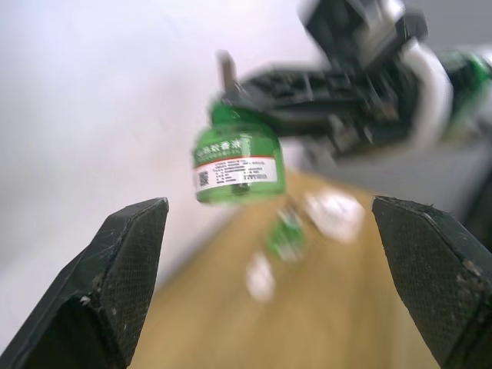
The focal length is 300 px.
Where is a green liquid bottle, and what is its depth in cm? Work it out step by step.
Location: (238, 161)
Edge pixels: (235, 108), (241, 201)
Size in pixels = √((241 - 235)² + (201 - 108)²) = 93 px
Actual size ≈ 4.1 cm
Depth = focal length × actual size / size in pixels = 300 × 4.1 / 93 = 13.2 cm
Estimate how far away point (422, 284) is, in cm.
7.4
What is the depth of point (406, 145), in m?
0.163
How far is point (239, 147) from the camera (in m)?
0.129
